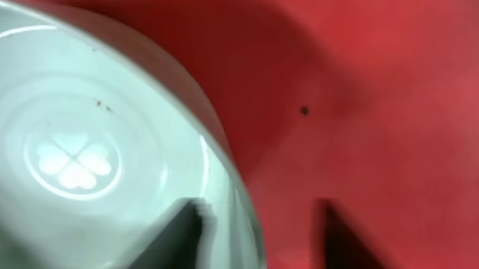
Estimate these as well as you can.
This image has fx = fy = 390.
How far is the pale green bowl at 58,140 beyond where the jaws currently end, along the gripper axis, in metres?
Approx. 0.030 metres.

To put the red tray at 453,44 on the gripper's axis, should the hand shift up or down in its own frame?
Up.

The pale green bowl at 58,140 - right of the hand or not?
No.

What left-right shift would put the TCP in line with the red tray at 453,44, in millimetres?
57 millimetres to the right.

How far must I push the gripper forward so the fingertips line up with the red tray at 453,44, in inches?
Approx. 1.5 inches.

